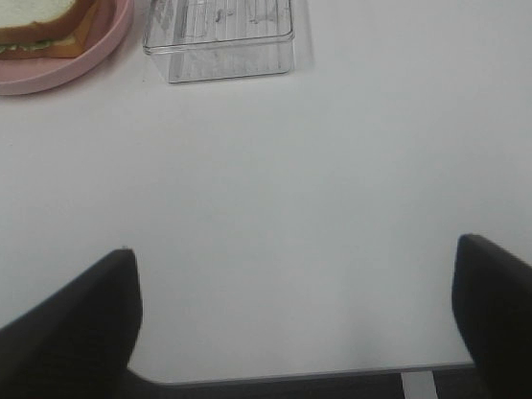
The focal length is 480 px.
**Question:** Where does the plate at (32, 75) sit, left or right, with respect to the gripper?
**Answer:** Left

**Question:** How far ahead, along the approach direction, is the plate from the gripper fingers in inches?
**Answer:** 14.4 inches

